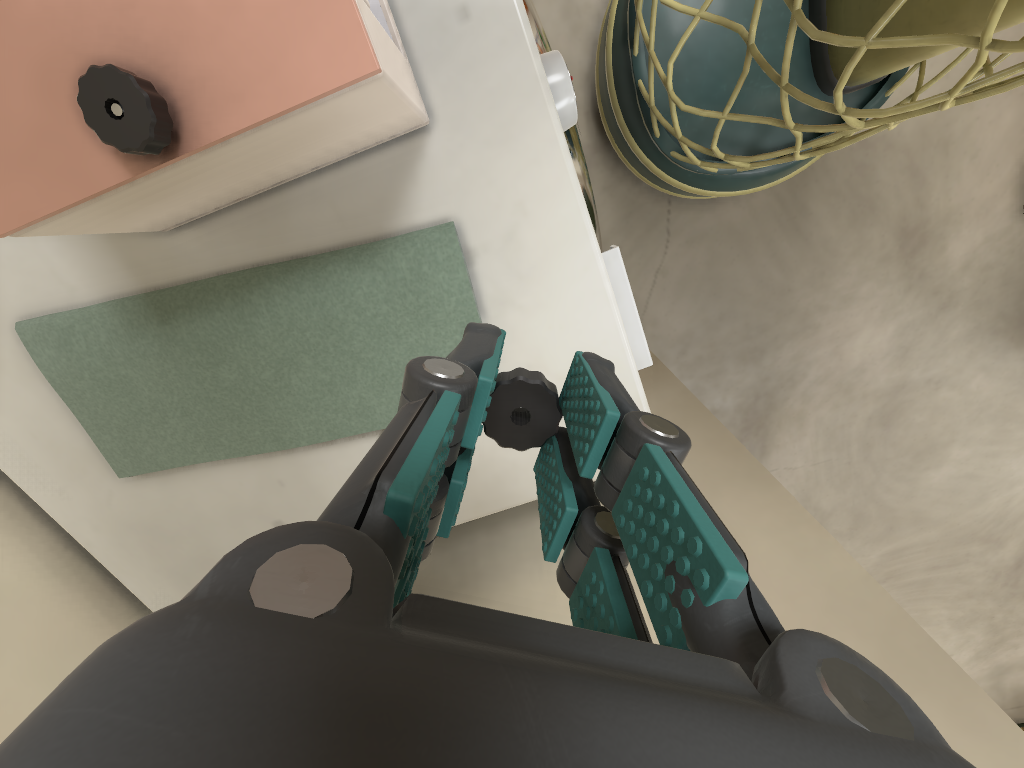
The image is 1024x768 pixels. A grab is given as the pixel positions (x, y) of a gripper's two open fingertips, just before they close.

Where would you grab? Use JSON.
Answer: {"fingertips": [[132, 38], [147, 185]]}

